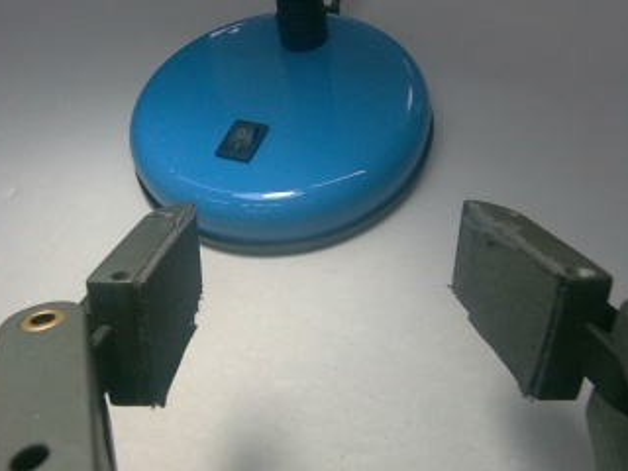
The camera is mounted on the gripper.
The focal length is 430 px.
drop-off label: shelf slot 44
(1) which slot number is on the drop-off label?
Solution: The label says slot 44.
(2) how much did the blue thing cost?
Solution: I can't tell its price from a photo.
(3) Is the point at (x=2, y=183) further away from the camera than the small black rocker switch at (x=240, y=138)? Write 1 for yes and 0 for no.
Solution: 1
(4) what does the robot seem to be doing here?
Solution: Possibly reaching toward an object's base
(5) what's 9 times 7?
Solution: 9 times 7 is 63.
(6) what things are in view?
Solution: A shiny round blue base with a switch and a dark neck, on a pale surface, plus two dark gripper jaws.
